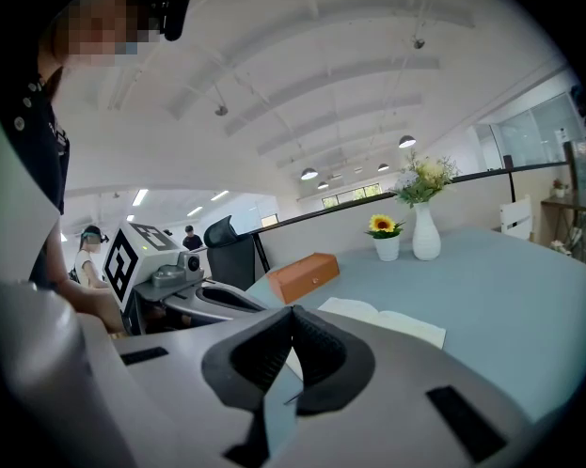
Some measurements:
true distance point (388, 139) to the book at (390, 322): 6.0 m.
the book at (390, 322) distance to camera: 0.2 m.
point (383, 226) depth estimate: 0.5 m.
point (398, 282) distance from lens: 0.3 m.
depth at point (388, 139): 3.9 m.
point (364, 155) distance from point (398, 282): 6.2 m.
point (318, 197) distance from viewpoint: 5.9 m.
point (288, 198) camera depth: 5.6 m.
